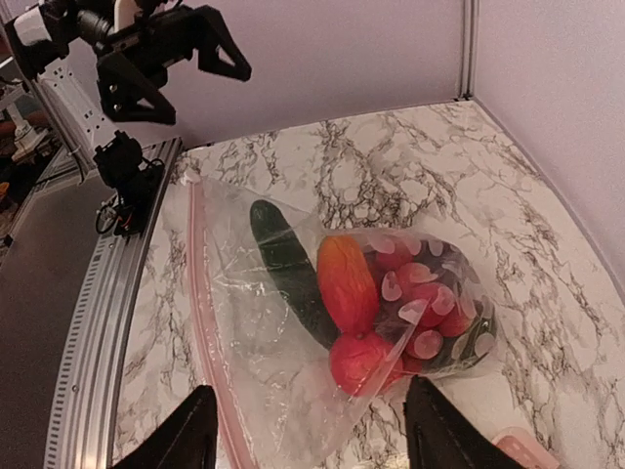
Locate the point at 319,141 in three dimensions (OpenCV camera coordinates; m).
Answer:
(0.030, -0.181, 0.658)

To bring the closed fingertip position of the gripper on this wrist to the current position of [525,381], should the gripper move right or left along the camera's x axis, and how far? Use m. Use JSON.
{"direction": "right", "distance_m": 0.247}

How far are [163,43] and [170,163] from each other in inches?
19.58

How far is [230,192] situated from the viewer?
0.596m

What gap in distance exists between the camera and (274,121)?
0.784m

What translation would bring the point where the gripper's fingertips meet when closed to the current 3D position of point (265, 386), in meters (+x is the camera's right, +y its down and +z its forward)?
(-0.047, 0.125, 0.264)

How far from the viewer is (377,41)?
655mm

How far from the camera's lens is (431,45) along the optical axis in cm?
66.3

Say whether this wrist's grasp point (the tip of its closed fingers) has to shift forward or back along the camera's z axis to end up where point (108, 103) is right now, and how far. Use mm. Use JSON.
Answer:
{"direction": "forward", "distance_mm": 140}

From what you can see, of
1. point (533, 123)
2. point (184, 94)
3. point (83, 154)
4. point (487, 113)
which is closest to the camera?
point (533, 123)

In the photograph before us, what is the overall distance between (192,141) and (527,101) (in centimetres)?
76.1

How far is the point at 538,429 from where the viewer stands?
25.7 cm

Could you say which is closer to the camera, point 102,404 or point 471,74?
point 102,404

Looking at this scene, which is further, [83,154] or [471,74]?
[83,154]

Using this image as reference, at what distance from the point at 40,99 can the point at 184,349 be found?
73.3 cm

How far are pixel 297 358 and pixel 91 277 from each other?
0.411 m

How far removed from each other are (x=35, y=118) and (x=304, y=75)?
121.1 centimetres

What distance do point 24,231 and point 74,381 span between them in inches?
21.76

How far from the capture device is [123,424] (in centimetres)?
34.1

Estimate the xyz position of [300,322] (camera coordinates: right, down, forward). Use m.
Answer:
(-0.005, 0.112, 0.405)

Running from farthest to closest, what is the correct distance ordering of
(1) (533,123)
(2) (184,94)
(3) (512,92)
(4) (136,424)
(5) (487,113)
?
(2) (184,94) > (5) (487,113) > (3) (512,92) > (1) (533,123) > (4) (136,424)

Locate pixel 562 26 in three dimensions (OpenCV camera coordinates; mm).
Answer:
(400, -318, 348)

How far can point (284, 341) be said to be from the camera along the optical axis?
392 millimetres

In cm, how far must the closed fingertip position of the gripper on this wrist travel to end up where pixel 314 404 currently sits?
27.7

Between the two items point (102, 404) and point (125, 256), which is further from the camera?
point (125, 256)

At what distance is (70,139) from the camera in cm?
72.2

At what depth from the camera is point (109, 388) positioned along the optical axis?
378 millimetres
